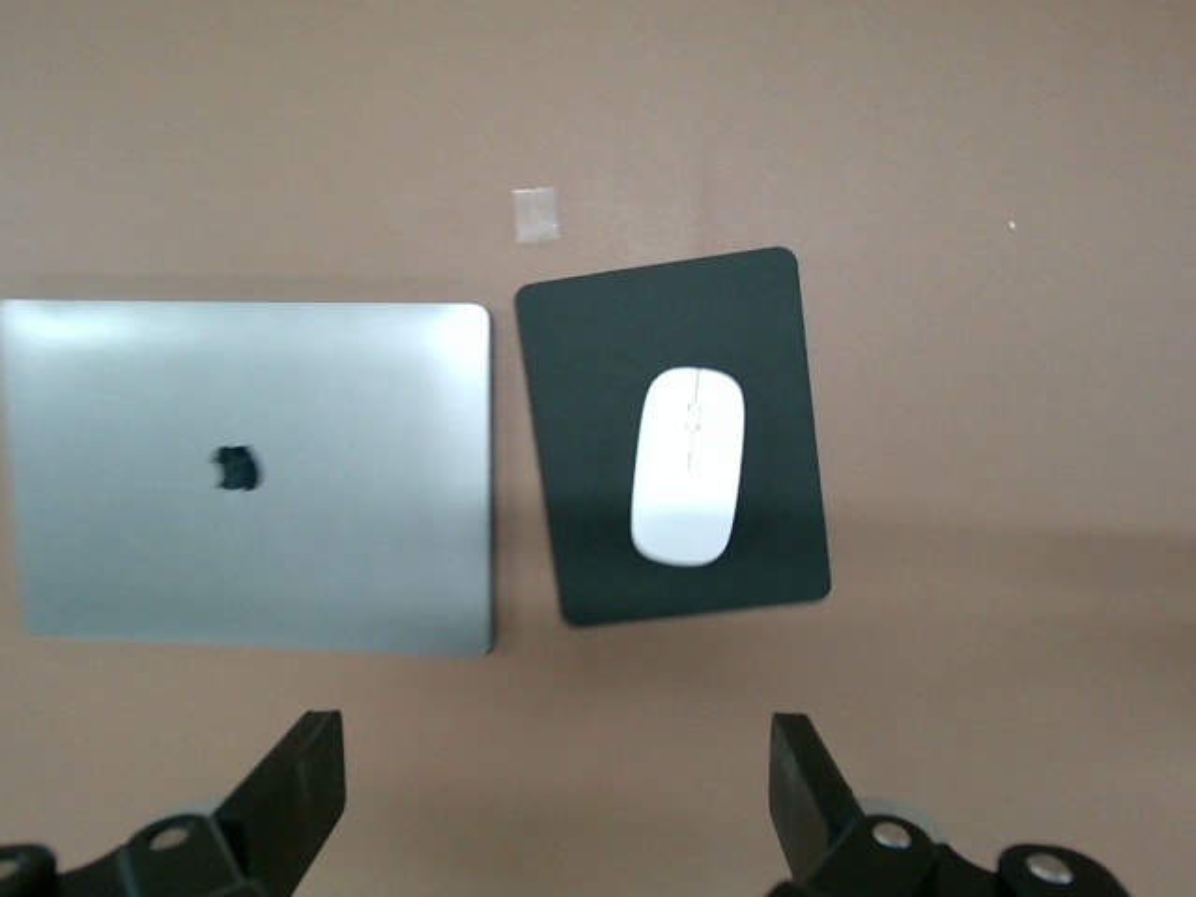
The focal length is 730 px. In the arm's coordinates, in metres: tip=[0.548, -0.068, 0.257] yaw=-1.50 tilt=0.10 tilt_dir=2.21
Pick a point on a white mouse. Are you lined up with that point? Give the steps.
White mouse: at (692, 425)
Spot straight below the gripper: (625, 496)
Error right in the picture ≈ 0.039 m
Error up in the picture ≈ 0.042 m
Picture right, in the arm's axes = (cos(yaw), sin(yaw)) = (cos(-1.50), sin(-1.50)) = (0.071, -0.997)
Picture up, in the arm's axes = (-sin(yaw), cos(yaw)) = (0.997, 0.071)
Move = error right × picture right + error up × picture up = 0.039 × (0.071, -0.997) + 0.042 × (0.997, 0.071) = (0.045, -0.036) m
New position = tip + move = (0.548, -0.068) + (0.045, -0.036) = (0.593, -0.104) m
Distance to move = √(0.045² + (-0.036)²) = 0.058 m
Lined up (within 0.02 m)? 0.058 ≥ 0.02, so no
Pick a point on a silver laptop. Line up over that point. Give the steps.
Silver laptop: at (238, 471)
Spot straight below the gripper: (625, 496)
Error right in the picture ≈ -0.232 m
Error up in the picture ≈ 0.017 m
Picture right, in the arm's axes = (cos(yaw), sin(yaw)) = (cos(-1.50), sin(-1.50)) = (0.071, -0.997)
Picture up, in the arm's axes = (-sin(yaw), cos(yaw)) = (0.997, 0.071)
Move = error right × picture right + error up × picture up = -0.232 × (0.071, -0.997) + 0.017 × (0.997, 0.071) = (0.000, 0.233) m
New position = tip + move = (0.548, -0.068) + (0.000, 0.233) = (0.548, 0.165) m
Distance to move = √(0.000² + 0.233²) = 0.233 m
Lined up already (within 0.02 m)? 0.233 ≥ 0.02, so no
